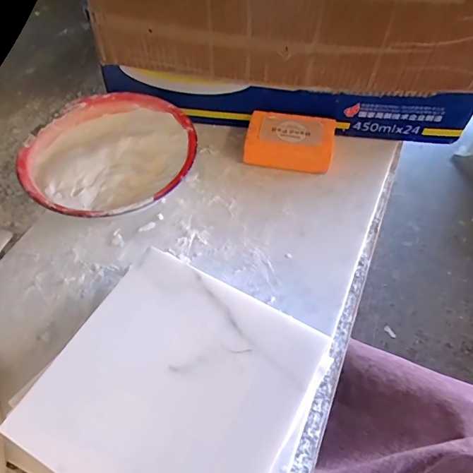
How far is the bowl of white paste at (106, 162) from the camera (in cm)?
42.4
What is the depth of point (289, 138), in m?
0.44
